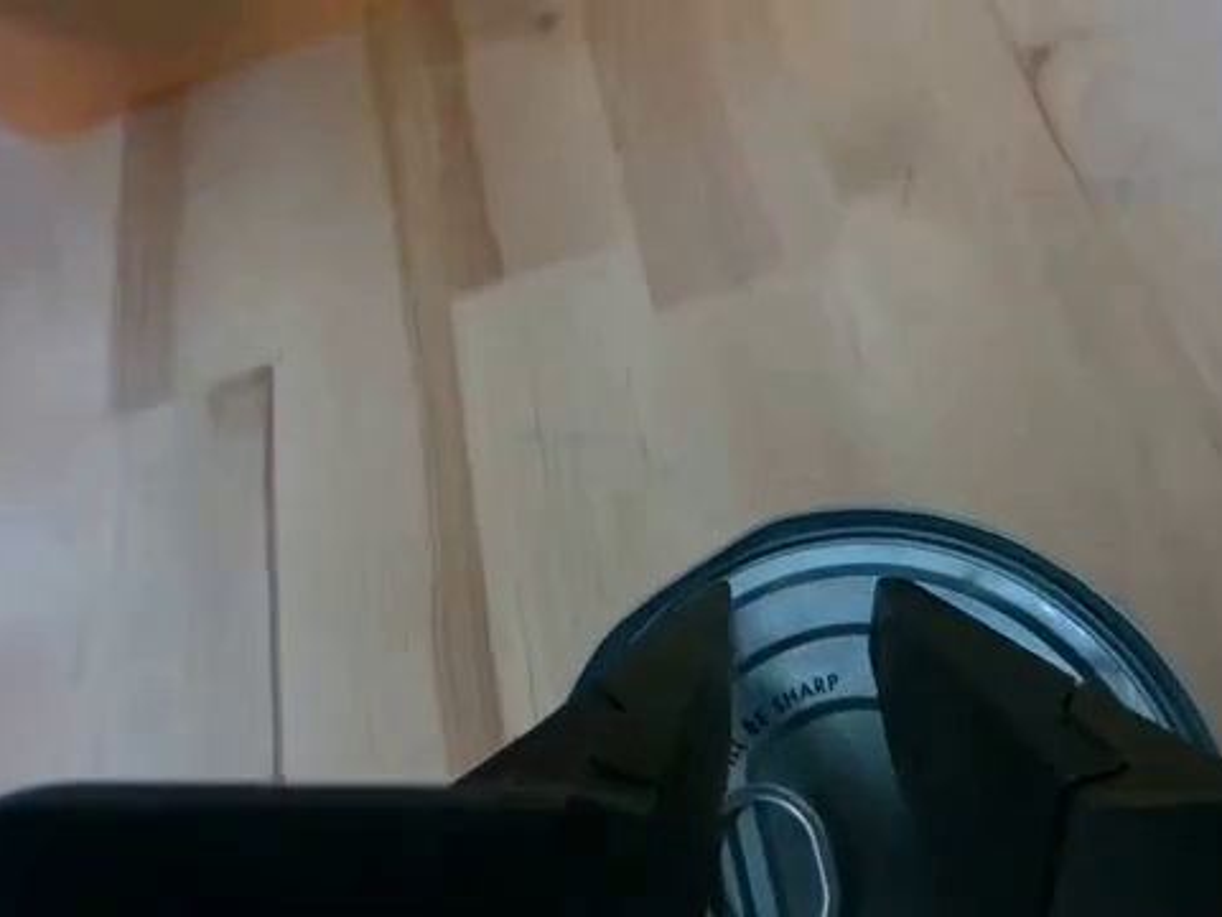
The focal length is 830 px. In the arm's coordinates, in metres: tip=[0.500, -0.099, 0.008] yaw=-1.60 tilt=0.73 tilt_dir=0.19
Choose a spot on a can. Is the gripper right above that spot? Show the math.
Can: at (810, 745)
Spot straight below the gripper: (819, 624)
Error right in the picture: about -0.002 m
Error up in the picture: about -0.017 m
Picture right, in the arm's axes = (cos(yaw), sin(yaw)) = (cos(-1.60), sin(-1.60)) = (-0.029, -1.000)
Picture up, in the arm's axes = (-sin(yaw), cos(yaw)) = (1.000, -0.029)
Move = error right * picture right + error up * picture up = -0.002 * (-0.029, -1.000) + (-0.017) * (1.000, -0.029) = (-0.017, 0.002) m
Goal = tip + move = (0.500, -0.099) + (-0.017, 0.002) = (0.483, -0.097) m
Distance to move = sqrt((-0.017)^2 + 0.002^2) = 0.017 m
Lined up (within 0.02 m)? 0.017 < 0.02, so yes
